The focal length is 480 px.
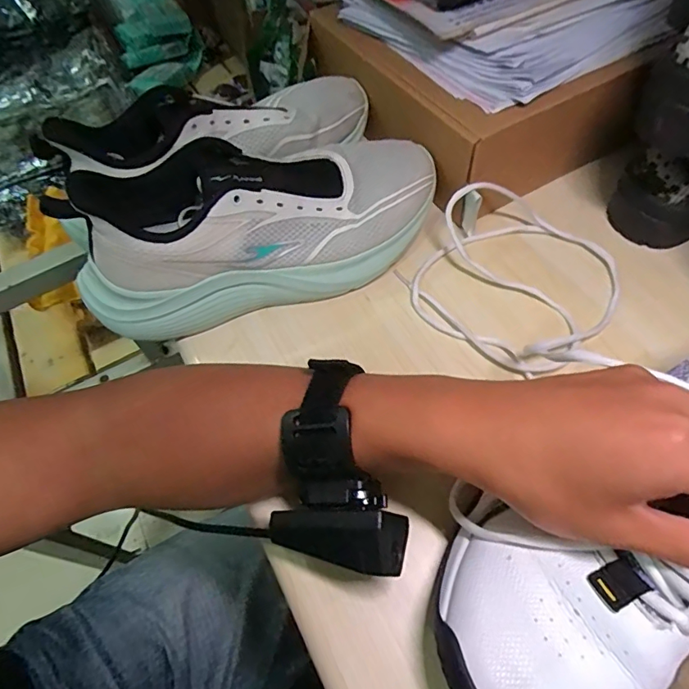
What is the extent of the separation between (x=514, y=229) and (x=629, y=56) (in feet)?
0.52

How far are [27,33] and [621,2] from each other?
4.636ft

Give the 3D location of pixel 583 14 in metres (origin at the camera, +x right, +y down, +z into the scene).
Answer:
(0.193, -0.266, 0.373)

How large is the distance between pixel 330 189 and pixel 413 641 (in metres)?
0.30

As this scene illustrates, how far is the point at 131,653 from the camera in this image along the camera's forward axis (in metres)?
0.42

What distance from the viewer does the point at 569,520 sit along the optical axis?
198mm

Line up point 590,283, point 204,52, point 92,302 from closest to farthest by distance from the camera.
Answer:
point 92,302 < point 590,283 < point 204,52

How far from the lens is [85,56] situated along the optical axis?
1168mm

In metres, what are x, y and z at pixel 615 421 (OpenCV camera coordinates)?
(0.106, 0.030, 0.188)

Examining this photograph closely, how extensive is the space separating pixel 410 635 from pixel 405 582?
2.5 centimetres

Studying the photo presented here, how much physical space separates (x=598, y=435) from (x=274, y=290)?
0.801ft

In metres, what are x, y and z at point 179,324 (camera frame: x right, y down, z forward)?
(-0.123, -0.015, 0.356)

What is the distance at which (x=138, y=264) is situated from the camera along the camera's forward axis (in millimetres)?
316

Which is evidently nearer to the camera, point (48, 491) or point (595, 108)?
point (48, 491)

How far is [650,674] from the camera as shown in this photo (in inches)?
7.70

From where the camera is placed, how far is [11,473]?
25.3 centimetres

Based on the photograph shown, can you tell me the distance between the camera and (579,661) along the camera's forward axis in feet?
0.67

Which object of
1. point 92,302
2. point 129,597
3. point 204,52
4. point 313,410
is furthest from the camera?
point 204,52

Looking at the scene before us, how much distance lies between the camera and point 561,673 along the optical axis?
0.664 ft

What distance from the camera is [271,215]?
33.6 cm

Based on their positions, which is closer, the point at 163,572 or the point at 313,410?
the point at 313,410

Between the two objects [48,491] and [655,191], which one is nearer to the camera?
[48,491]

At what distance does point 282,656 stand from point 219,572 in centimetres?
10.1
